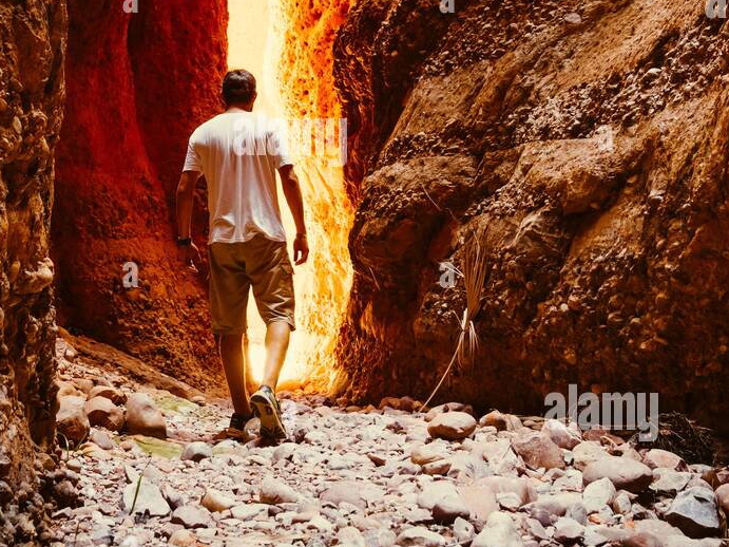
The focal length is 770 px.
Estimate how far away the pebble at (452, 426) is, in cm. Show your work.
Endpoints: (428, 423), (475, 428)
Real size ~ 23.5 cm
Size in the image = sqrt((475 - 428)**2 + (428 - 423)**2) = 47 px
Depth = focal length * real size / size in the image = 770 * 23.5 / 47 = 385.0 cm
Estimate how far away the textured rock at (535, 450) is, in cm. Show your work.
Endpoints: (512, 449), (562, 449)
Real size ~ 20.3 cm
Size in the image = 562 - 512 = 50 px
Depth = focal length * real size / size in the image = 770 * 20.3 / 50 = 312.6 cm
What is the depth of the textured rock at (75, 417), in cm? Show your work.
Endpoints: (73, 395), (73, 447)
Real size ~ 24.3 cm
Size in the image = 447 - 395 = 52 px
Depth = focal length * real size / size in the image = 770 * 24.3 / 52 = 359.8 cm
